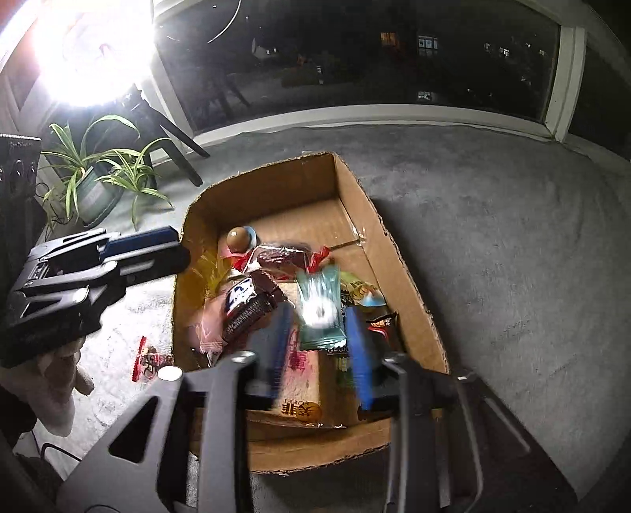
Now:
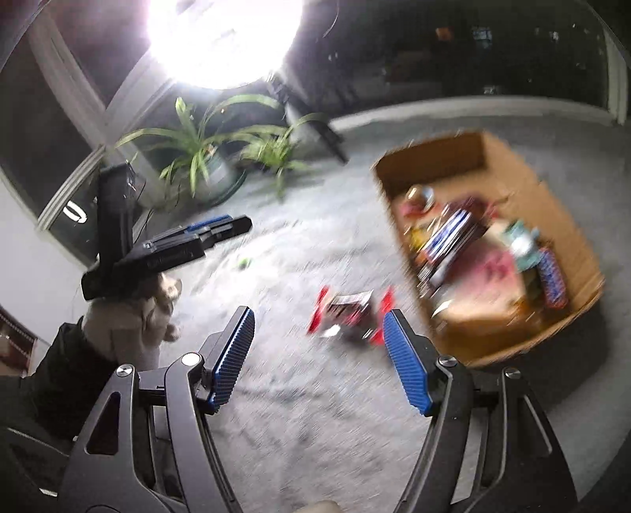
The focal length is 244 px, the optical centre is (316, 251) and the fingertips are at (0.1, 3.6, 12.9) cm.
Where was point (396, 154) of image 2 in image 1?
[222, 184]
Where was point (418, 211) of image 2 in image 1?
[239, 254]
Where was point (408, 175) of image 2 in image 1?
[243, 207]
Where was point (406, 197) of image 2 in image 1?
[227, 238]
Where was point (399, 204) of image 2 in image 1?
[222, 244]
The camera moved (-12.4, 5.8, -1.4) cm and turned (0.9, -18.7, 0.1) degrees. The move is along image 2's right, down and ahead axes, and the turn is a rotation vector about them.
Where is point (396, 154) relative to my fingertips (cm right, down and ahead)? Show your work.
In image 1: (222, 184)
Lens distortion: too large to triangulate
Depth ≈ 28.2 cm
Right of the camera ≈ 10.2 cm
Down from the camera ≈ -12.4 cm
From the fingertips = (right, down, depth) - fingertips = (10.2, -12.4, 28.2) - (0.1, 3.6, 12.9) = (10.1, -16.0, 15.3) cm
Would closing now pinch that exact spot? no
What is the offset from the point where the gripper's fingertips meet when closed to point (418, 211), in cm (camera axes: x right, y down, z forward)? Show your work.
In image 1: (239, 254)
Lens distortion: too large to triangulate
Depth ≈ 28.0 cm
Right of the camera ≈ 12.7 cm
Down from the camera ≈ -4.9 cm
From the fingertips = (right, down, depth) - fingertips = (12.7, -4.9, 28.0) - (0.1, 3.6, 12.9) = (12.6, -8.5, 15.1) cm
Would closing now pinch that exact spot? no
